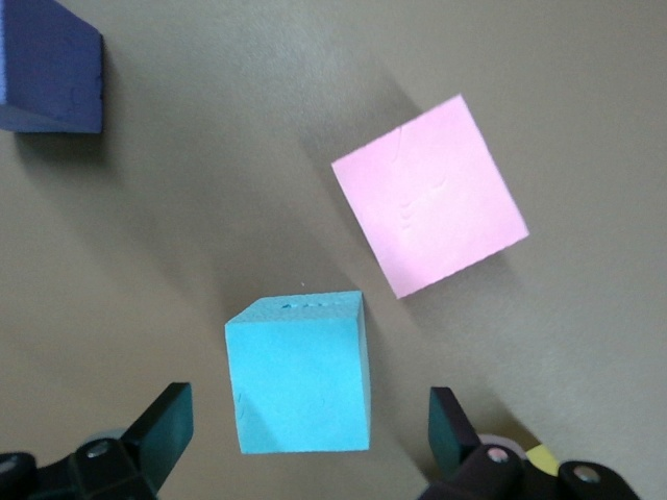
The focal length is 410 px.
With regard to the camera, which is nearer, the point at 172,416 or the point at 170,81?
the point at 172,416

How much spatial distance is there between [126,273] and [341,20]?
0.191m

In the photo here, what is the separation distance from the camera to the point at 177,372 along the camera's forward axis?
245 millimetres

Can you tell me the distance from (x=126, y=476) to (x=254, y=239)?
15.6cm

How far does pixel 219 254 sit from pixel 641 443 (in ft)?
0.856

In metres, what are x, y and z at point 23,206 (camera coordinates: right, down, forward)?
(-0.192, -0.029, 0.245)

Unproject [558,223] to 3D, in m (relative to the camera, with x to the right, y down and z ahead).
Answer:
(0.120, -0.017, 0.217)

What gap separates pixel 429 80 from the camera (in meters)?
0.217

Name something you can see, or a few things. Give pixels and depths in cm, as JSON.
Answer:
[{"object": "light blue cube", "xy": [300, 373], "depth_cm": 16.3}, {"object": "pink cube", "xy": [430, 208], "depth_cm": 16.5}]

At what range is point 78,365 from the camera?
25.1cm

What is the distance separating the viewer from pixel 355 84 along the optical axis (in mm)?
221

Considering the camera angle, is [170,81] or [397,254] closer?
[397,254]

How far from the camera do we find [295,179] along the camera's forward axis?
8.99 inches

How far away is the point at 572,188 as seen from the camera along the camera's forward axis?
0.215 metres

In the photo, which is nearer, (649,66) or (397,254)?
(397,254)

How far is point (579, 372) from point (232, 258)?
0.206 m

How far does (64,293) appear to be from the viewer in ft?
0.812

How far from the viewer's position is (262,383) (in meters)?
0.165
